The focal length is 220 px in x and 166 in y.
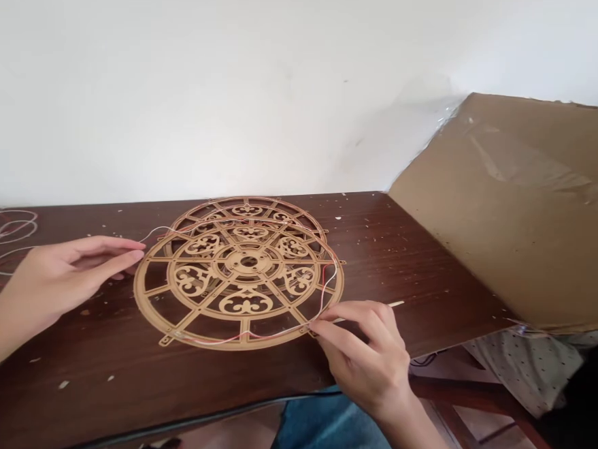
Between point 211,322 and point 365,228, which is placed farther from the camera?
point 365,228

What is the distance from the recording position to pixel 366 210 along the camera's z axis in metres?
0.492

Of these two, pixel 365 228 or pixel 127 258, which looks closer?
pixel 127 258

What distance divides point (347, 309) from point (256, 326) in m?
0.122

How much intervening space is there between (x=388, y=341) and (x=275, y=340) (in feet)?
0.336

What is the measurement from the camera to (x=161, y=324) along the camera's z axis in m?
0.208

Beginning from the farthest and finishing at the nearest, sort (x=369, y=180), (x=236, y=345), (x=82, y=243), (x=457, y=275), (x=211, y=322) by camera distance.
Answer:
(x=369, y=180) → (x=457, y=275) → (x=211, y=322) → (x=82, y=243) → (x=236, y=345)

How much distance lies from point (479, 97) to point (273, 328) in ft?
1.796

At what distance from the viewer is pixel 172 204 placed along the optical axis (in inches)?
15.84

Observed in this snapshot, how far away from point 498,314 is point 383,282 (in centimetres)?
18.2

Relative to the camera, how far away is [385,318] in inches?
8.76

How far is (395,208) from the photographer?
51.7 cm

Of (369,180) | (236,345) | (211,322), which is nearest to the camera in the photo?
(236,345)

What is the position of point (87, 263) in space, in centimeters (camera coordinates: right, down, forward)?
(-25.8, 6.3, 25.4)

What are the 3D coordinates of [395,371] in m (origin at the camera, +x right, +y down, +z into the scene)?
(0.079, 0.159, 0.187)

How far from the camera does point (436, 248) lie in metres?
0.441

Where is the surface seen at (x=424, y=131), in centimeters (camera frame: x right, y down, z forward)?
(23.2, -23.1, 42.0)

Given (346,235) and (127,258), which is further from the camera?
(346,235)

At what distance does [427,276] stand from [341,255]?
14.8 centimetres

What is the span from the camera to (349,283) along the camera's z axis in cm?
34.1

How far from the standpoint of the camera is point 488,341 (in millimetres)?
633

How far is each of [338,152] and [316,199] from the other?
135 mm

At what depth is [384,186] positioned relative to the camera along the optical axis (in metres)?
0.546
